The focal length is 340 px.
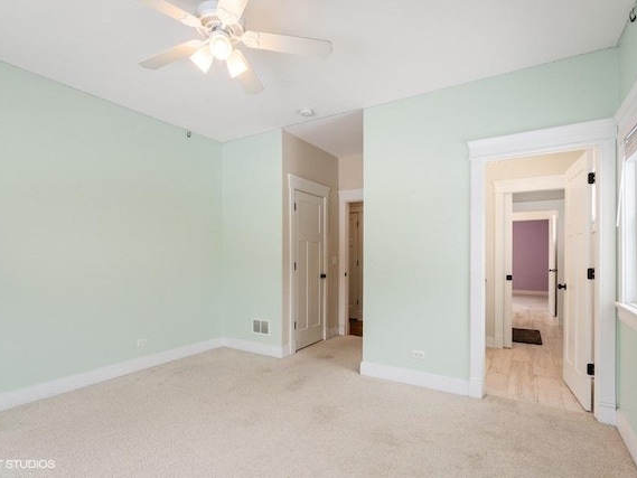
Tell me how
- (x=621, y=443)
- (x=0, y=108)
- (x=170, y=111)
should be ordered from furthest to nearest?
(x=170, y=111) > (x=0, y=108) > (x=621, y=443)

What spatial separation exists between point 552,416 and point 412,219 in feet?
6.14

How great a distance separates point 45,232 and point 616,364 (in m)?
4.58

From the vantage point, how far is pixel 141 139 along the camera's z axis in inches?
143

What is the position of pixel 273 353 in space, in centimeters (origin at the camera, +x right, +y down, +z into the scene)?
(-54, 138, 405)

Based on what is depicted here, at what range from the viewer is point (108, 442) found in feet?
7.13

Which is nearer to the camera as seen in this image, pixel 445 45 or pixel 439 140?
pixel 445 45

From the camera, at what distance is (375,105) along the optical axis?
3.42 meters

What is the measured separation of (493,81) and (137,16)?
2.74 metres

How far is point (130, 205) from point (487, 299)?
4.52m

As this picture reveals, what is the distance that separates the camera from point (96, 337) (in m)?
3.21

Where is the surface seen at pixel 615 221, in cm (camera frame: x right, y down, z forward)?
(211, -13, 240)

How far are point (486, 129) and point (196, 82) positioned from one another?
2556mm

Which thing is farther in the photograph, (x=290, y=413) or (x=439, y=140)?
(x=439, y=140)

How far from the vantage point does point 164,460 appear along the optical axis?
1986 millimetres

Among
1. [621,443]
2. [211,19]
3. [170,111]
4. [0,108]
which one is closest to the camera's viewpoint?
[211,19]

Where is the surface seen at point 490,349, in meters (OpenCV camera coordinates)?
(2.24, 1.44, 4.38)

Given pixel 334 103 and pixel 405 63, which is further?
pixel 334 103

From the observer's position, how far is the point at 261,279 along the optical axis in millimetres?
4207

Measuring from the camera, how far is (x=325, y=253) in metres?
4.88

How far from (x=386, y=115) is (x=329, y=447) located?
2.91 metres

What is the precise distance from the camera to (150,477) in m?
1.83

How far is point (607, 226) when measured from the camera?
2431 millimetres
